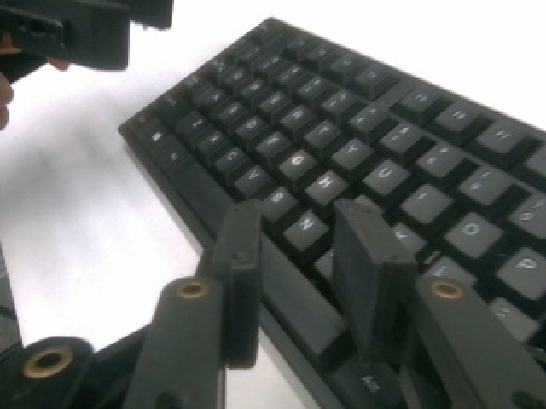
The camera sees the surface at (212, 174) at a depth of 7 inches.
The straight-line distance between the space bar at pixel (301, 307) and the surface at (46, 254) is 6 inches.
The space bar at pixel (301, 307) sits 5 inches from the camera.
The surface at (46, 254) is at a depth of 8 inches.
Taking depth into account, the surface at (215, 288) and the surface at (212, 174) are 5 inches apart.
